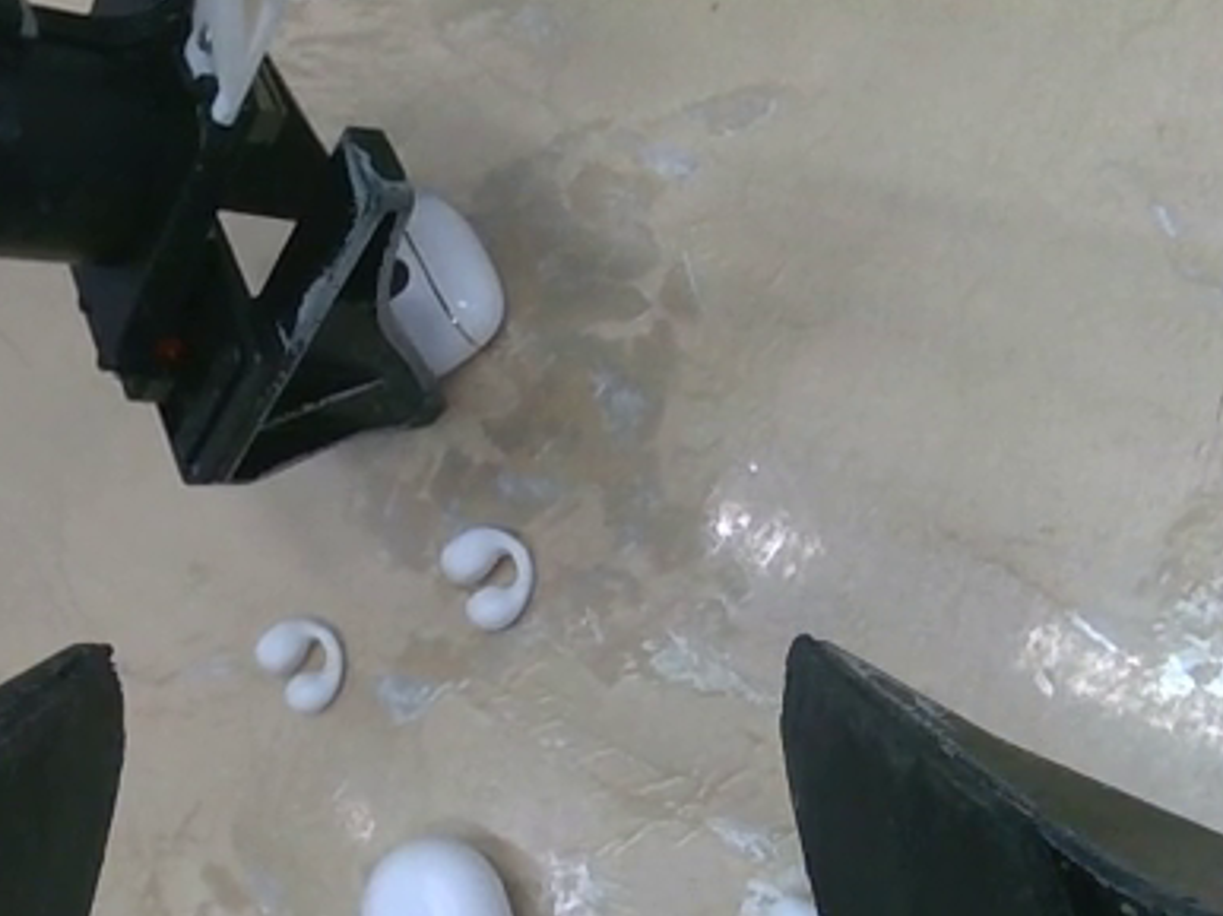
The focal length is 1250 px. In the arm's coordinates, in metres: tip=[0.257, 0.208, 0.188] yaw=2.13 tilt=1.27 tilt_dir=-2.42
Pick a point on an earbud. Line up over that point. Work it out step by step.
Earbud: pixel (473, 553)
Where the gripper would land: (799, 816)
Offset right in the picture ≈ -0.076 m
Offset up in the picture ≈ 0.072 m
Picture right, in the arm's axes = (cos(yaw), sin(yaw)) = (cos(2.13), sin(2.13)) = (-0.531, 0.848)
Picture up, in the arm's axes = (-sin(yaw), cos(yaw)) = (-0.848, -0.531)
Move = offset right · picture right + offset up · picture up = -0.076 · (-0.531, 0.848) + 0.072 · (-0.848, -0.531) = (-0.021, -0.103) m
Goal = tip + move = (0.257, 0.208) + (-0.021, -0.103) = (0.236, 0.105) m
Distance to move = √((-0.021)² + (-0.103)²) = 0.105 m
Lined up before moving (within 0.02 m)? 0.105 ≥ 0.02, so no
